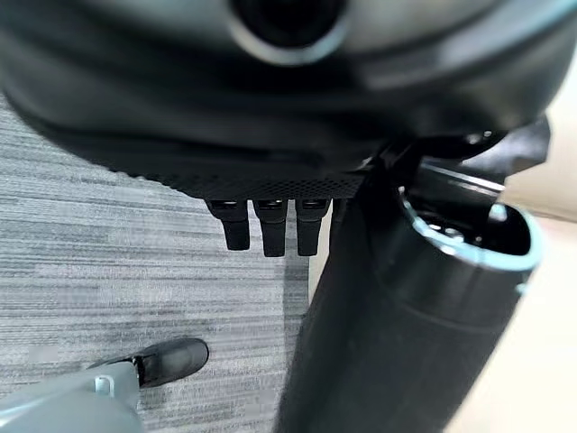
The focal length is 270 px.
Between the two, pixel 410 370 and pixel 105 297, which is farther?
pixel 105 297

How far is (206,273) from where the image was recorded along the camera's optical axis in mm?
607

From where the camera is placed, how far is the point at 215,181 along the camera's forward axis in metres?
0.080

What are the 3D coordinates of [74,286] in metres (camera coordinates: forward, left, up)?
(0.535, 0.445, -0.116)

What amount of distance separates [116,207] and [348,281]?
2.156 feet

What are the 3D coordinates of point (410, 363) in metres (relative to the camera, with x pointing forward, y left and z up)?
(0.068, -0.027, -0.034)

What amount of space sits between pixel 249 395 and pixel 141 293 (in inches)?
12.16

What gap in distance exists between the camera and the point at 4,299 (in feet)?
1.645

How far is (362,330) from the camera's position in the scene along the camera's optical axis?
0.234ft

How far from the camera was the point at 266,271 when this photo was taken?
64.7 centimetres

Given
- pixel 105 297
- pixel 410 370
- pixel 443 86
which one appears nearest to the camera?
pixel 443 86

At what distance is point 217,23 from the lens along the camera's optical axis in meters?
0.040

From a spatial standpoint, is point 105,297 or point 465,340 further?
point 105,297

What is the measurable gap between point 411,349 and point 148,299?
0.617m

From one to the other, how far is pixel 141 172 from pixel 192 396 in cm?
62.2

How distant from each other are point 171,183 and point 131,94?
3.5 centimetres

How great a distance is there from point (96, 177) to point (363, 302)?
705 millimetres

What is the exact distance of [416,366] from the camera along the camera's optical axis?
0.068 meters

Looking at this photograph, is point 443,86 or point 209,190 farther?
point 209,190

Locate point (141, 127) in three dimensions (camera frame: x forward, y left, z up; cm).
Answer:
(5.4, 3.1, 1.9)

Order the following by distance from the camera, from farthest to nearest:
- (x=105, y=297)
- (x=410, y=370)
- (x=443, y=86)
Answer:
(x=105, y=297), (x=410, y=370), (x=443, y=86)

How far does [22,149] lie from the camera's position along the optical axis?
567 millimetres

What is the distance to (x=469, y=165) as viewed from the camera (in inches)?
2.50
